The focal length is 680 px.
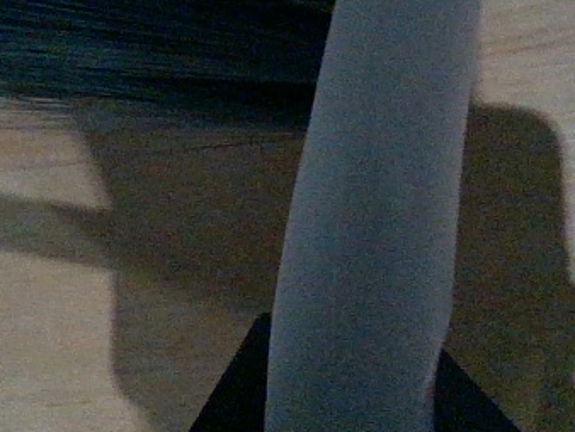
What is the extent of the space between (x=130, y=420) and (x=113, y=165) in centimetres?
5.7

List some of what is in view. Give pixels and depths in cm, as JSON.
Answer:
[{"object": "brush", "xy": [393, 109], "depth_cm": 7.8}]

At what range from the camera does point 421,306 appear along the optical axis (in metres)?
0.077

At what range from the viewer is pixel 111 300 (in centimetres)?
15.3

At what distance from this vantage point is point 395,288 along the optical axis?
75mm

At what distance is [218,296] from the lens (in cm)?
14.7

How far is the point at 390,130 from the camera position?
78 mm

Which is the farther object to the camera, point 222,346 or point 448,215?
point 222,346

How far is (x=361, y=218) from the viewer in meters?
0.076

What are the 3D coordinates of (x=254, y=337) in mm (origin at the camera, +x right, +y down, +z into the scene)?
(-5, 17, 94)

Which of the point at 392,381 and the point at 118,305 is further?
the point at 118,305

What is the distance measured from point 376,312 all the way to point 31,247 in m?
0.110

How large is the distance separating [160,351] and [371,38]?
9.5 cm

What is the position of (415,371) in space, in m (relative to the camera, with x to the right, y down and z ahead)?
(0.014, 0.017, 0.076)

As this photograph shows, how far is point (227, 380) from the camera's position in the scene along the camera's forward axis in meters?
0.087

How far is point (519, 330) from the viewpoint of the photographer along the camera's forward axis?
129 mm

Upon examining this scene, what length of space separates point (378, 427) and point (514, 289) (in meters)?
0.066
